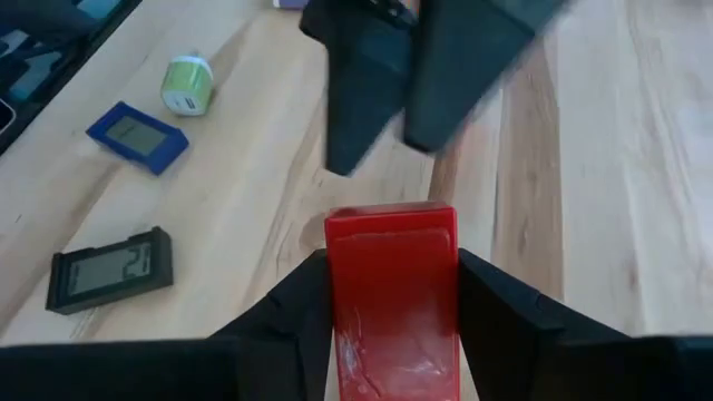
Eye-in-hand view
Quick check: how far is the spot at 419,276 from the red block seen at 392,292 (inches)? Answer: 0.3
Quick check: how far is the spot at 484,113 from the spot at 594,125 (inches)? Answer: 3.3
Quick check: how far is the spot at 491,299 from the spot at 334,241 (inches)? Answer: 1.6
Quick check: how far is the spot at 650,32 from the spot at 544,215 (inches)? Answer: 9.2
